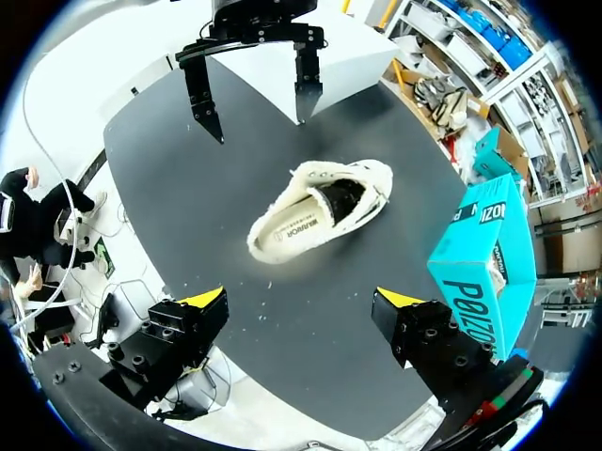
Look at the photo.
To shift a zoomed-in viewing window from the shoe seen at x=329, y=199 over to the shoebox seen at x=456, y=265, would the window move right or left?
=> right
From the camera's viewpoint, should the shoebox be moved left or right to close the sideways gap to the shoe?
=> left
